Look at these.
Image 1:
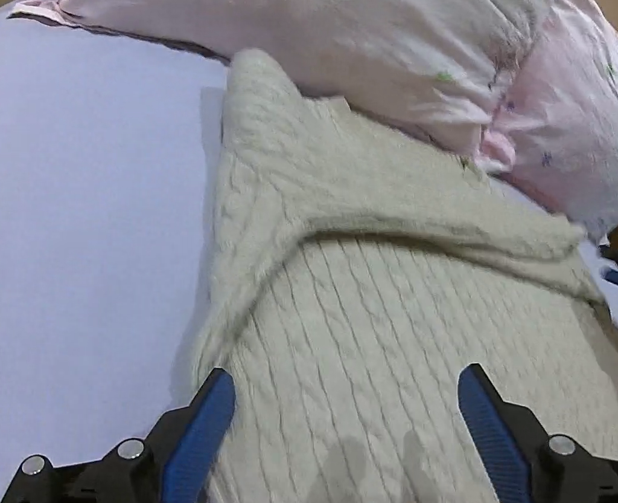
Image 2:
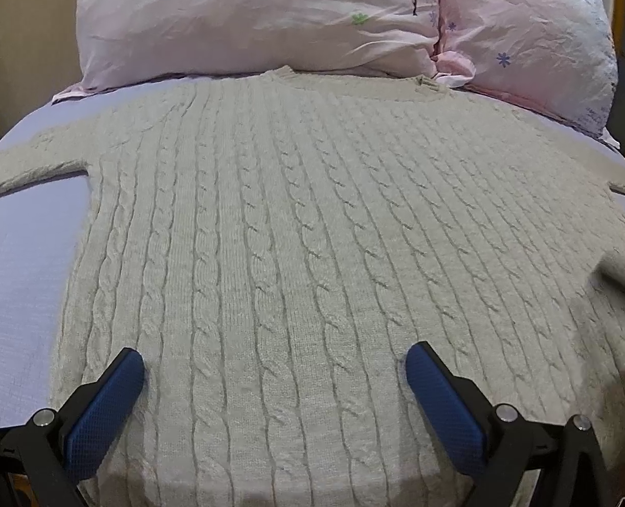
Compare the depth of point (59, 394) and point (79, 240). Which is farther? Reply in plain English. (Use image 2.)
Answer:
Point (79, 240) sits farther back.
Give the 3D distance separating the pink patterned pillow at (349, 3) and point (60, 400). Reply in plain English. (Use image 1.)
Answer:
roughly 0.37 metres
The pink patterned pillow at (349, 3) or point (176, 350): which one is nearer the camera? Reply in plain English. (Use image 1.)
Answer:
Point (176, 350) is in front.
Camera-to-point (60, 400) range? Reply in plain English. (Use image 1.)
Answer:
About 0.10 metres from the camera.
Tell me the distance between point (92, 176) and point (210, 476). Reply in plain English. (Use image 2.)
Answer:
I get 0.20 metres.
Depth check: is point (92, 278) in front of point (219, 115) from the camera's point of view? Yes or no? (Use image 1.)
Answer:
yes
